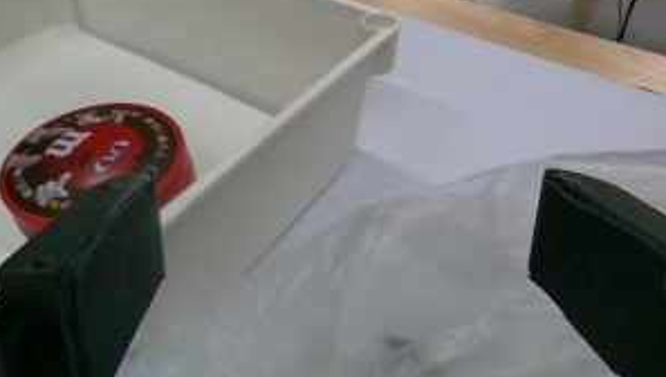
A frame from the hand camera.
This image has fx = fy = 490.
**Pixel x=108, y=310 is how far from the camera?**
7.4 cm

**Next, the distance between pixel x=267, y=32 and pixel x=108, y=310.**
23.2 cm

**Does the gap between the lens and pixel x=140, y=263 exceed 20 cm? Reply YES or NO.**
NO

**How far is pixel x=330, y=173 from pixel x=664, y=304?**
20.1 cm

